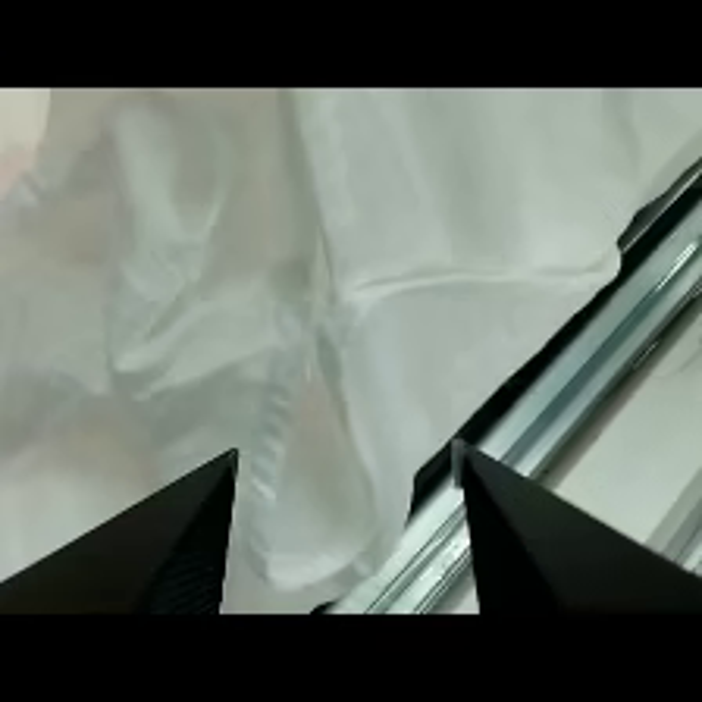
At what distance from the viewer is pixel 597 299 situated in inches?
15.71

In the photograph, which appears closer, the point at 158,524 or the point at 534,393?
the point at 158,524

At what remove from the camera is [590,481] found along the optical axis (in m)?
0.385

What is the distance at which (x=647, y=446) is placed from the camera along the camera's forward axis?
1.312ft

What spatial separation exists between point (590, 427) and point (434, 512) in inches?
4.16

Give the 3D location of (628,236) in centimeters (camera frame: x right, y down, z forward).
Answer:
(16.5, -6.9, 41.2)

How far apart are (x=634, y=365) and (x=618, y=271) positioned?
0.051m

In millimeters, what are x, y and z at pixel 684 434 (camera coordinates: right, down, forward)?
(195, 39, 410)

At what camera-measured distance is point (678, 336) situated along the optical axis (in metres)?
0.417

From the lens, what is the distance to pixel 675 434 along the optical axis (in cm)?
40.8

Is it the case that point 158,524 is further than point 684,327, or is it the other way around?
point 684,327

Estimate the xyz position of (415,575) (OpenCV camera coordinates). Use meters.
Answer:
(0.040, 0.095, 0.338)

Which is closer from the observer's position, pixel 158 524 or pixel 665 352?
pixel 158 524

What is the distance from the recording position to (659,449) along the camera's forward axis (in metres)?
0.403

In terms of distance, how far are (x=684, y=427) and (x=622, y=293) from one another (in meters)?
0.082

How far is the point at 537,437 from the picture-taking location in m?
0.377

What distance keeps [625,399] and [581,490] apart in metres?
0.056

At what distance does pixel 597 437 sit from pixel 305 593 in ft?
0.585

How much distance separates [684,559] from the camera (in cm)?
39.8

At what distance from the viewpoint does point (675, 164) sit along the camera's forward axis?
417mm
